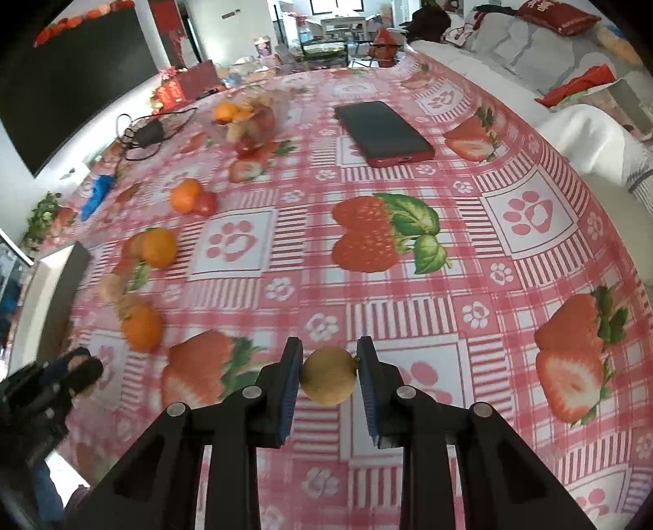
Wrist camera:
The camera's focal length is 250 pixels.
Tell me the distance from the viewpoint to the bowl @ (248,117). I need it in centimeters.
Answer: 26.1cm
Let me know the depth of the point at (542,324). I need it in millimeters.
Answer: 119mm
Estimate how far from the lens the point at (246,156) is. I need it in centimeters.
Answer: 28.1cm
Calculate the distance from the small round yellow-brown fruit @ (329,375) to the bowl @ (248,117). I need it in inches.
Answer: 11.6in
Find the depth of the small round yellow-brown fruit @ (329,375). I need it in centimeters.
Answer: 10.0cm
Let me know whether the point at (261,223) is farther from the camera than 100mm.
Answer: yes
